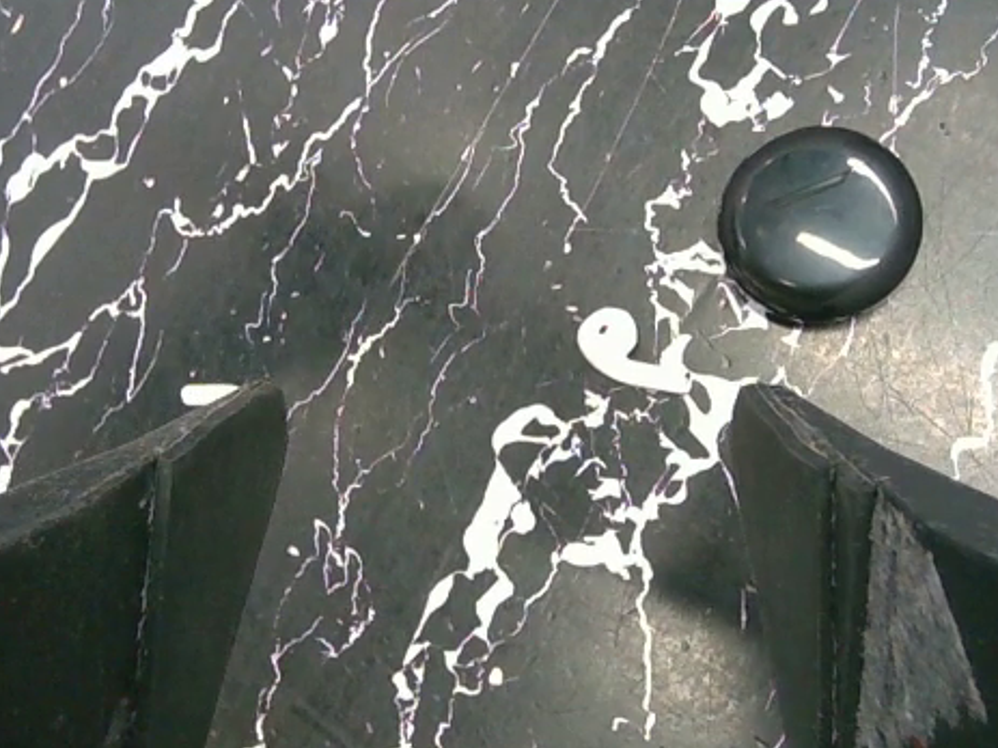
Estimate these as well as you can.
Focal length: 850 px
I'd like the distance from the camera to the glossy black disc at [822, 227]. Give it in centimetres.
20.5 cm

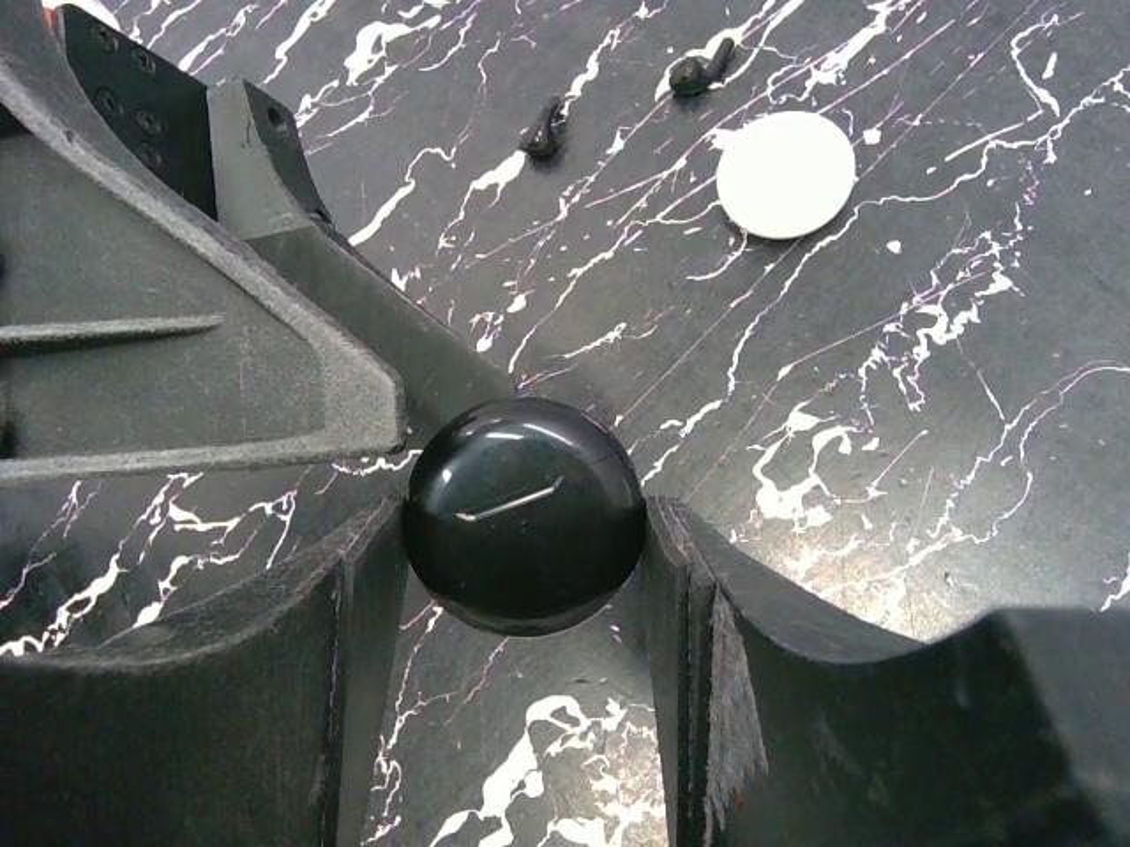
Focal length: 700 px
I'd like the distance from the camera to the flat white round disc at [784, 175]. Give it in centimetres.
25.7 cm

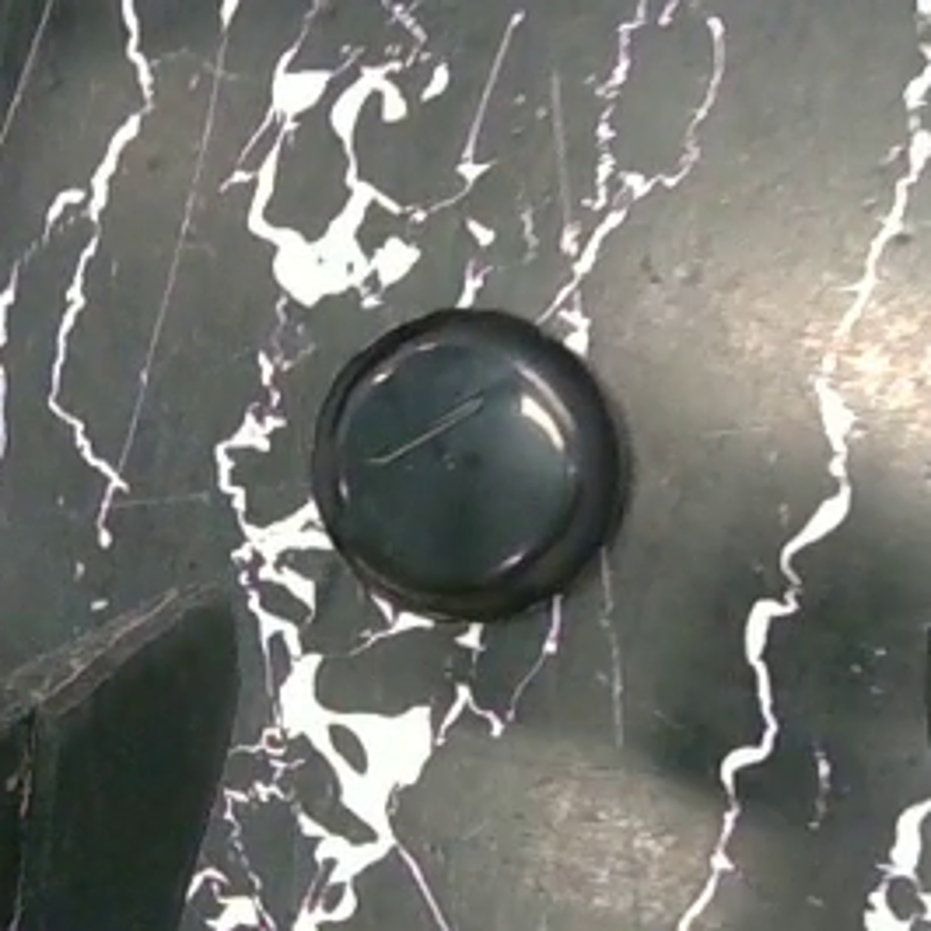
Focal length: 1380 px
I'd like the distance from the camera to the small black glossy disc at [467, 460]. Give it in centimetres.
20.9 cm

